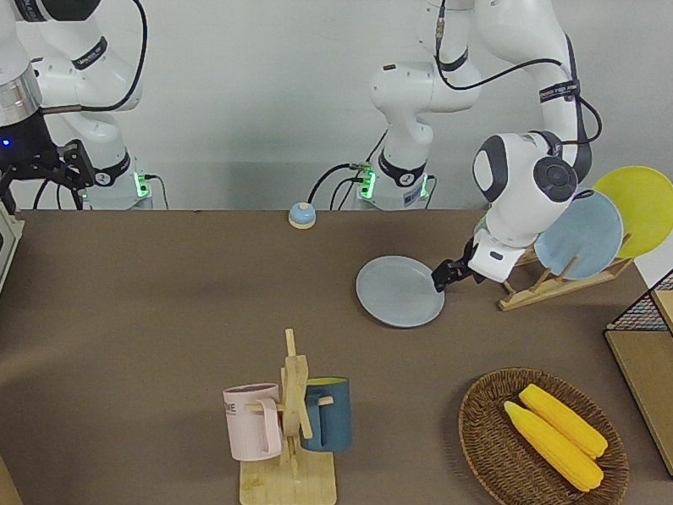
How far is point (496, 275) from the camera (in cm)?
86.5
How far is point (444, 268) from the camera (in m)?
0.976
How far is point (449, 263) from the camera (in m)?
0.968
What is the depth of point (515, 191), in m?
0.790
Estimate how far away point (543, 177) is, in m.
0.755
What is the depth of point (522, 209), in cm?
78.9
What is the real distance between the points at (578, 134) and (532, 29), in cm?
18.1
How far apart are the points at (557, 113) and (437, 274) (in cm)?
33.5
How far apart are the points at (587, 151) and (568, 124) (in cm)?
5.5
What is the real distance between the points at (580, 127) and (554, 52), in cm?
12.6
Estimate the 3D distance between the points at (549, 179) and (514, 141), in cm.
10.0
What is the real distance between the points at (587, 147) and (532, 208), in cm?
16.8
